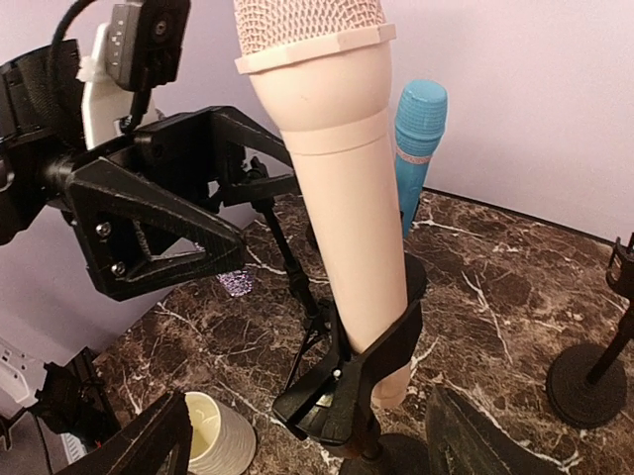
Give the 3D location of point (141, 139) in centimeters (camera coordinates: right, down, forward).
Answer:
(-8.7, -5.2, 15.8)

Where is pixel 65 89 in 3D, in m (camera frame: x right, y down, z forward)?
(-0.153, -0.094, 0.162)

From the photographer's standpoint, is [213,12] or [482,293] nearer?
[482,293]

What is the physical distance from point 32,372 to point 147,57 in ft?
1.447

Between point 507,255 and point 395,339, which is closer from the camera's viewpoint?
point 395,339

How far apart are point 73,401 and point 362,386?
0.462m

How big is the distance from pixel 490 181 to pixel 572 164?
16.7 cm

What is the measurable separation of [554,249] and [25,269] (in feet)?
3.015

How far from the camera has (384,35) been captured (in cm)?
8.1

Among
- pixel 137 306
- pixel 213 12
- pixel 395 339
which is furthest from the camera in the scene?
pixel 137 306

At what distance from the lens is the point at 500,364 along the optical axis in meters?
0.357

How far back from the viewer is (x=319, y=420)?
0.411 ft

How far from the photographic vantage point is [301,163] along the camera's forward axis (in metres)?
0.107

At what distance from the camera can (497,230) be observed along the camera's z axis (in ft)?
1.719

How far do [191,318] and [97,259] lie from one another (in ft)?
1.588

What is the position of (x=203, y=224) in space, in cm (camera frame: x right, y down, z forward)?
(-3.8, -0.5, 12.0)

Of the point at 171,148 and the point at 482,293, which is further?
the point at 482,293

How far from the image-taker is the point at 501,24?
373 mm

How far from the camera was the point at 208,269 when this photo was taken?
5.10 inches

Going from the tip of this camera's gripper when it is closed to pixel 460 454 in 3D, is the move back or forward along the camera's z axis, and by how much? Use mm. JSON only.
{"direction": "back", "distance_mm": 21}

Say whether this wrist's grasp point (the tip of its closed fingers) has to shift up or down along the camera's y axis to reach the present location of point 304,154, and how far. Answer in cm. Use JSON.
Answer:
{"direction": "up", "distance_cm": 7.8}

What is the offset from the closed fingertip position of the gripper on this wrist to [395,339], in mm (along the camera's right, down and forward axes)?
(39, -6, 51)

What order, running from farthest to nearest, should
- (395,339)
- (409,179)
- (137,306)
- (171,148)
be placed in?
(137,306) > (409,179) > (171,148) > (395,339)

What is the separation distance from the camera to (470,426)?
6.9cm

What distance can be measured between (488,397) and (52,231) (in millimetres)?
727

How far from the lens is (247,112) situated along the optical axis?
0.729 metres

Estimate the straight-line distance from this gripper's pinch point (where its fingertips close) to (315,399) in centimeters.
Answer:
4.1
